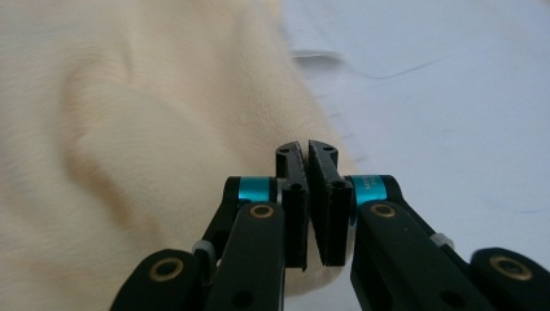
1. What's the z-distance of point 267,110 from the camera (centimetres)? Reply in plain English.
From the viewpoint of this photo, point 267,110 is 17.1 cm away.
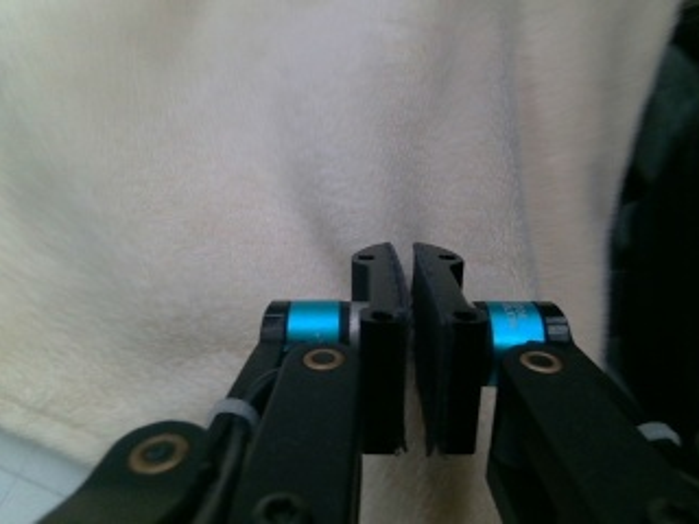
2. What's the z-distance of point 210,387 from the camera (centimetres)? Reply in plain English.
From the viewpoint of this photo, point 210,387 is 13.0 cm away.
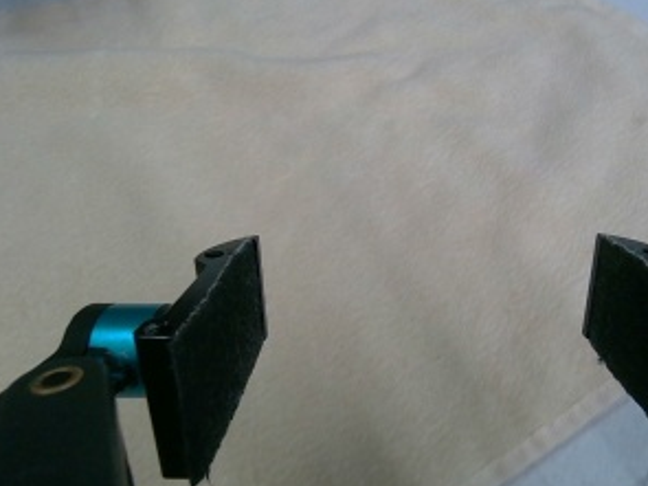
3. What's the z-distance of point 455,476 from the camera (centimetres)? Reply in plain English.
From the viewpoint of this photo, point 455,476 is 13.4 cm away.
